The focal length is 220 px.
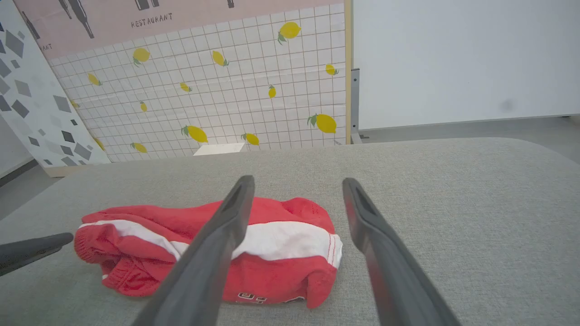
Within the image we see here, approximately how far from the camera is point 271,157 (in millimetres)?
436

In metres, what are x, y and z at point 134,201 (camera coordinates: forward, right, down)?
(0.372, -0.263, 0.065)

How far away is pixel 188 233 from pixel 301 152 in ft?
0.839

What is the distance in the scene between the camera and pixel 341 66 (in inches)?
31.67

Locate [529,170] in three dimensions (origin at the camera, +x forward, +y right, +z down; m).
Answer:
(0.307, 0.344, 0.011)

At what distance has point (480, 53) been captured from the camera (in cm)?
85.5

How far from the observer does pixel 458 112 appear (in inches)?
39.21

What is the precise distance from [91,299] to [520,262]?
43.5 cm

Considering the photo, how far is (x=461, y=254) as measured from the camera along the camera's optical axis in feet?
0.700

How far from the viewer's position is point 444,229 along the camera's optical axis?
0.784 feet

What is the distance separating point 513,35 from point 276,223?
1.183m

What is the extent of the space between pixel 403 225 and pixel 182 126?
1.026 m

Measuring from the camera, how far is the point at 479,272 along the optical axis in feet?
0.647

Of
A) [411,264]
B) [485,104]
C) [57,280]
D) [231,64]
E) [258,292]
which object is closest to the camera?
[411,264]

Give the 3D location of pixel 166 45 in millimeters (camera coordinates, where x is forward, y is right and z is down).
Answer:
(835, -468, -448)

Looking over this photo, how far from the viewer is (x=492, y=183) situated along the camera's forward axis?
0.292 m

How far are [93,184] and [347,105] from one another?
0.812 m

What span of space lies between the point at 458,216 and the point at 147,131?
3.997 feet

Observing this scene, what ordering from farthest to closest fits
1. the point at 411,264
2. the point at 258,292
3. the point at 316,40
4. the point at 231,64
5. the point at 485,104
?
the point at 485,104 → the point at 231,64 → the point at 316,40 → the point at 258,292 → the point at 411,264

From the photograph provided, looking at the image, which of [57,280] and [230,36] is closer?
[57,280]

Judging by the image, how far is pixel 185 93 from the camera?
937 millimetres

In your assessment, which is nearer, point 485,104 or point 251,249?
point 251,249

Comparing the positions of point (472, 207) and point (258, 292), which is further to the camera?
point (472, 207)
